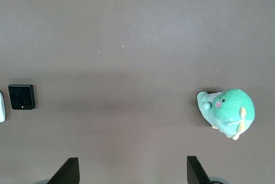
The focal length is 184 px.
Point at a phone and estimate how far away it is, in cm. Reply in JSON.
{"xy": [22, 97], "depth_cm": 59.2}
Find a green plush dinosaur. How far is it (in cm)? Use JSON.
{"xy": [226, 112], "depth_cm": 45.8}
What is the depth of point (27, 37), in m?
0.567
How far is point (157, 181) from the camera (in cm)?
69.3
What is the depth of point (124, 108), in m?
0.624
